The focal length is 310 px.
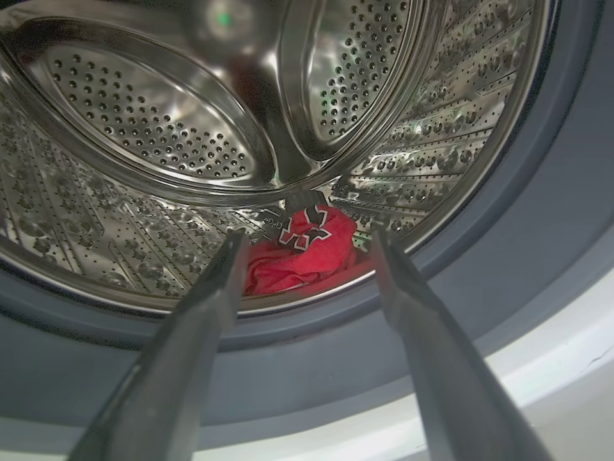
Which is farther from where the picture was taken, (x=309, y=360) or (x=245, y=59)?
(x=245, y=59)

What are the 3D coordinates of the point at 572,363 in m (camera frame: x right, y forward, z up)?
(0.183, 0.209, -0.093)

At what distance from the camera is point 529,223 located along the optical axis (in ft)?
0.530

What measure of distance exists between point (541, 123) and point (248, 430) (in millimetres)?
238

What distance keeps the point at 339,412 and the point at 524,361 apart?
138mm

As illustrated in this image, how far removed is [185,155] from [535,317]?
47.7 centimetres

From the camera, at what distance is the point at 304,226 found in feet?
1.046

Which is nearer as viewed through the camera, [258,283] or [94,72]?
[258,283]

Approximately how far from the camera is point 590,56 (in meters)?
0.116

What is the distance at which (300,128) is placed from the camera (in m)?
0.488

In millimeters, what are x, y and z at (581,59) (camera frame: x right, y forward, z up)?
(113, 120, 70)

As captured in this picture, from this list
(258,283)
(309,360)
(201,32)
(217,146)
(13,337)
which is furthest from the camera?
(217,146)

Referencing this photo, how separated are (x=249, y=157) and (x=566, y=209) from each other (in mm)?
435

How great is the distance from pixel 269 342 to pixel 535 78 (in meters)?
0.231

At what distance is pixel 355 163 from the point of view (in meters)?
0.507

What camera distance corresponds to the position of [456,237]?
20.7cm

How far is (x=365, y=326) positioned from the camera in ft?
0.745

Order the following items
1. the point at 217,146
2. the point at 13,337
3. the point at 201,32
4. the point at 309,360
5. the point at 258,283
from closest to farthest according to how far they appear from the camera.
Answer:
1. the point at 13,337
2. the point at 309,360
3. the point at 258,283
4. the point at 201,32
5. the point at 217,146

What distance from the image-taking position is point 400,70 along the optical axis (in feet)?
1.472

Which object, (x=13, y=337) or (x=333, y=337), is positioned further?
(x=333, y=337)

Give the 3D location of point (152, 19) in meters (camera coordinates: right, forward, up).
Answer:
(-0.178, 0.353, 0.242)

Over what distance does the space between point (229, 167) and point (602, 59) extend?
46.8 centimetres

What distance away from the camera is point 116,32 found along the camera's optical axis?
0.360 meters
